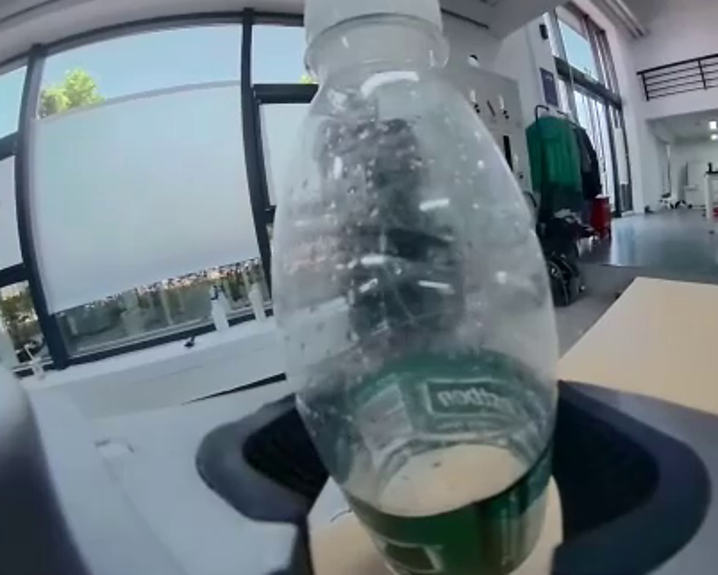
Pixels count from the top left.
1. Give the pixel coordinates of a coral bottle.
I can't answer that: there isn't a coral bottle in the photo.
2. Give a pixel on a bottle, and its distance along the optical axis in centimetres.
424,334, 5 cm
